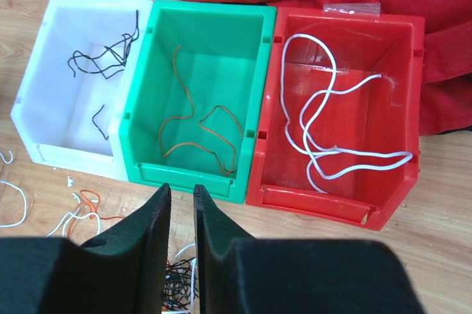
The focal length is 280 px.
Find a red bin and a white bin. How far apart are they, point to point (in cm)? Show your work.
Red bin: at (368, 120), depth ≈ 28.6 cm
White bin: at (61, 99), depth ≈ 33.3 cm
Gap across the image ≈ 33.7 cm
Depth gap = 33.3 - 28.6 = 4.7 cm
Total distance = sqrt(gap across the image^2 + depth gap^2) = sqrt(33.7^2 + 4.7^2) = 34.0 cm
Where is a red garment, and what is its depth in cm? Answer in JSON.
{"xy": [447, 106], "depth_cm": 25.9}
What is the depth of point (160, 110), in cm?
32.1
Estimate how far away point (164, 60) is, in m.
0.31
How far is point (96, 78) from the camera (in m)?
0.36
